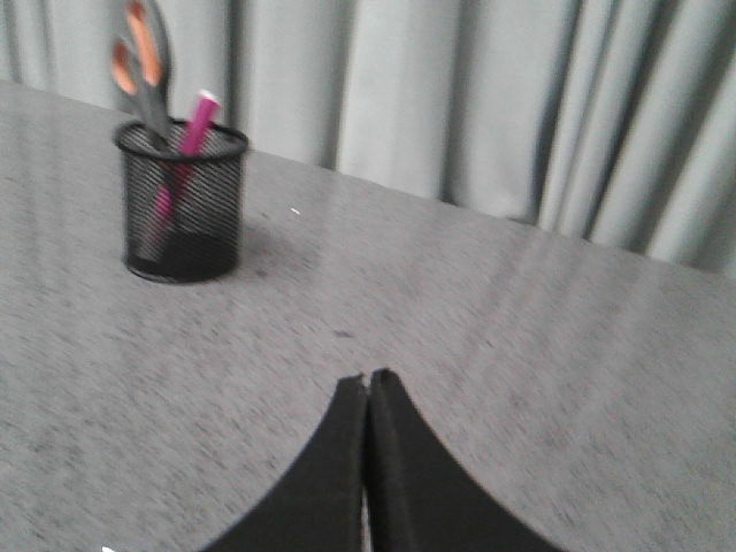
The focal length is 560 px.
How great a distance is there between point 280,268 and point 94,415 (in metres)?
0.190

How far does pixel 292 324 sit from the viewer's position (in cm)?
37.5

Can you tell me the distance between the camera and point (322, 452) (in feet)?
0.271

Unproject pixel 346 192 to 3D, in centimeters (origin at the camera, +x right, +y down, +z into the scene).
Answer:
(-2.8, -7.8, 61.7)

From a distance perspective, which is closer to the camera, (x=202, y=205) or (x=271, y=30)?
(x=202, y=205)

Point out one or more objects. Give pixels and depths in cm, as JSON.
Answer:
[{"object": "scissors", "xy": [142, 63], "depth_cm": 38.3}, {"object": "bin", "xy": [182, 201], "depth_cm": 38.6}]

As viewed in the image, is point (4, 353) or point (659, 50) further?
point (659, 50)

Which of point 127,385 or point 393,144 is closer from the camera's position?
point 127,385

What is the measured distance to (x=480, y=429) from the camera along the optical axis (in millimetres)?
315

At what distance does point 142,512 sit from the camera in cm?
23.6

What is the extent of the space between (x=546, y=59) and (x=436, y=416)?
0.420 metres

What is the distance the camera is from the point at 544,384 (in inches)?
14.26

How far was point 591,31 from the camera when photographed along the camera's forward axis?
542 millimetres

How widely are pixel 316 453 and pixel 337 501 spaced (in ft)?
0.043

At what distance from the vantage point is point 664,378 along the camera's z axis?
391 millimetres

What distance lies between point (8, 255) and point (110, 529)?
0.818ft

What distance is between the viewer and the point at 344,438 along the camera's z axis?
3.39 inches

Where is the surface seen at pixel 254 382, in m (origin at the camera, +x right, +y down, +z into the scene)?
(-0.066, 0.067, 0.318)
